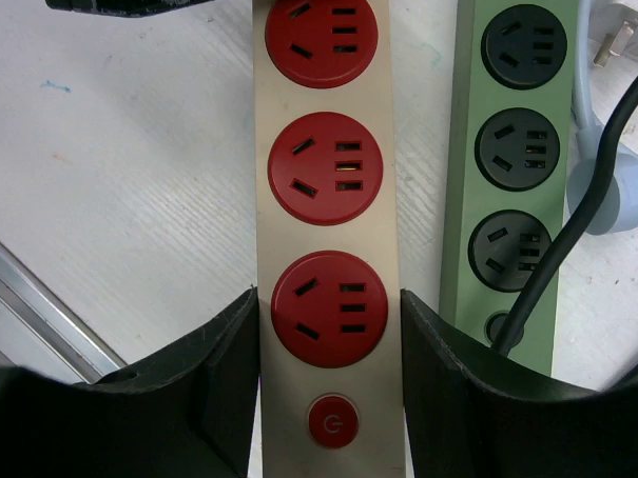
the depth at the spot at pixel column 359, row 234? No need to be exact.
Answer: ~130 mm
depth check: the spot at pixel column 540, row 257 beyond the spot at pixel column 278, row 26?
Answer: yes
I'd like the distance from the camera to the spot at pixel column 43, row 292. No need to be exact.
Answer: ~222 mm
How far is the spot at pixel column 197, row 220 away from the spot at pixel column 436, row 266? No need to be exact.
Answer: ~125 mm
